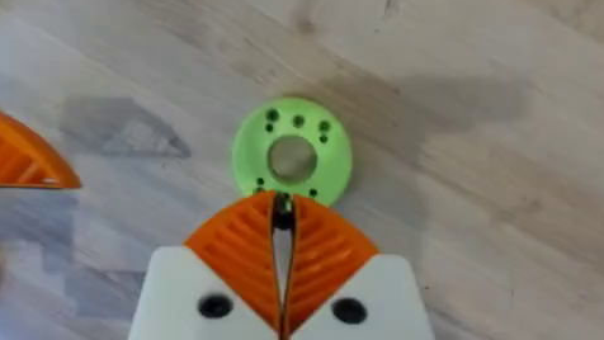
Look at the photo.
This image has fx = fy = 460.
- distance from the spot at column 399, row 93 to the spot at column 397, row 213 in millimetres? Format: JSON
- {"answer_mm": 93}
- distance from the spot at column 407, row 302 to the spot at column 401, row 192 in millimetres? Format: JSON
- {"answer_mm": 246}
- distance from the spot at column 343, row 154 to the spot at column 490, row 301 in millimetres? Format: JSON
- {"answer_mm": 171}
- Of the two, the spot at column 401, row 192 and the spot at column 407, row 302, which is closest to the camera? Format: JSON
- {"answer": "spot at column 407, row 302"}
- is the spot at column 399, row 93 closer than 500 mm to the camera
Format: JSON
- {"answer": true}
